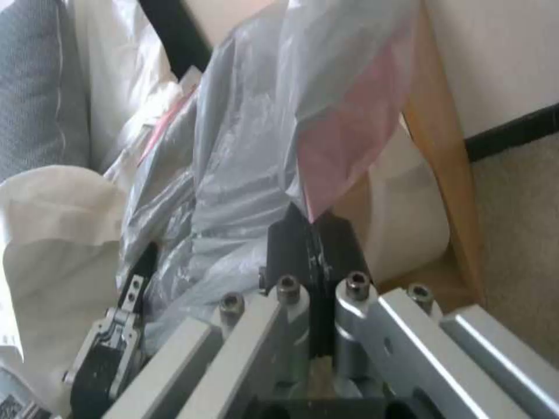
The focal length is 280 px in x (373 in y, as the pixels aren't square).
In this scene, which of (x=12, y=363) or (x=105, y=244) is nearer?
(x=12, y=363)

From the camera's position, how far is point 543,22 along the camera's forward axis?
20.38 inches

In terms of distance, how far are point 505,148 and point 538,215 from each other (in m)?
0.16

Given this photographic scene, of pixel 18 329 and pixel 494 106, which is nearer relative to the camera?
pixel 18 329

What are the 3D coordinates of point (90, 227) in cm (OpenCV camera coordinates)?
(-26.6, 1.8, 39.0)

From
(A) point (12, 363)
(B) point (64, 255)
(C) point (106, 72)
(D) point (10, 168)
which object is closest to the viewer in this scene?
(A) point (12, 363)

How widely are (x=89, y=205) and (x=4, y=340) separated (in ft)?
0.48

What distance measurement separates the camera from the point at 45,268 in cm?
34.3

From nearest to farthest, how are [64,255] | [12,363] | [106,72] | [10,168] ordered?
[12,363] → [64,255] → [10,168] → [106,72]

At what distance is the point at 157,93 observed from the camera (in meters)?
0.63

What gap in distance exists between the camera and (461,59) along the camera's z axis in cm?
59.0

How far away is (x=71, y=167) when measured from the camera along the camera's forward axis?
1.344 feet

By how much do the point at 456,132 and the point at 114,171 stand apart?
2.247ft

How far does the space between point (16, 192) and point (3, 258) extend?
6.4 centimetres

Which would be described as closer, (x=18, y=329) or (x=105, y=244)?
(x=18, y=329)

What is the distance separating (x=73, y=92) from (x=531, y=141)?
1.00 m

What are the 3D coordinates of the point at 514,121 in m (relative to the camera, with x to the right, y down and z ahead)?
(0.522, -0.149, 0.625)

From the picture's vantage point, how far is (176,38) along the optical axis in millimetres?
722

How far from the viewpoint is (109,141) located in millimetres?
645

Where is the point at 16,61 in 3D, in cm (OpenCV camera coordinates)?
(-49.7, -20.8, 52.4)

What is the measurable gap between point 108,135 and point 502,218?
0.88 m

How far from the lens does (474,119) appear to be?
0.65 meters

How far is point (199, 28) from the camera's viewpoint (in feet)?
2.42
